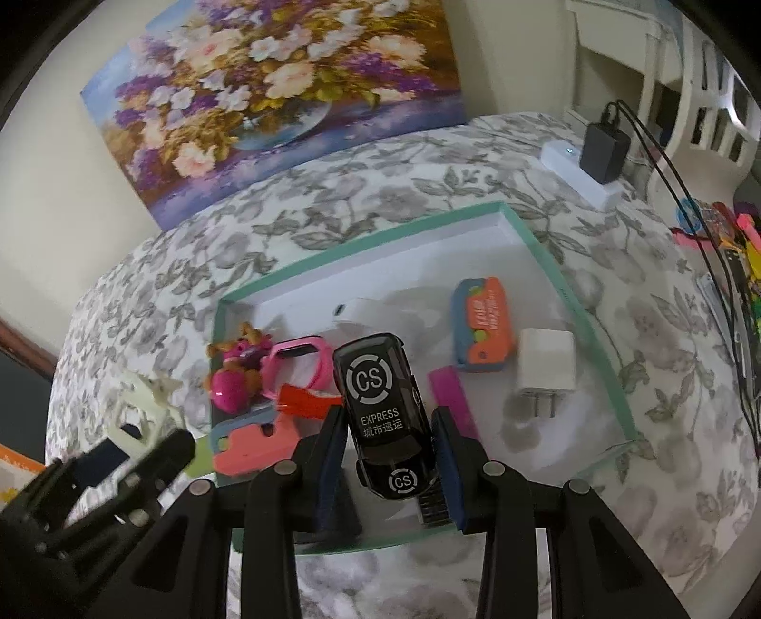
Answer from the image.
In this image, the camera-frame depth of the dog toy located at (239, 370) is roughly 20.9 cm.
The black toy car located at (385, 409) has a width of 2.9 cm.
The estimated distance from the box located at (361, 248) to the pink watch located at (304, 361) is 11.2 cm.
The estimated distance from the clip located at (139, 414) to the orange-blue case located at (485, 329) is 23.0 cm.
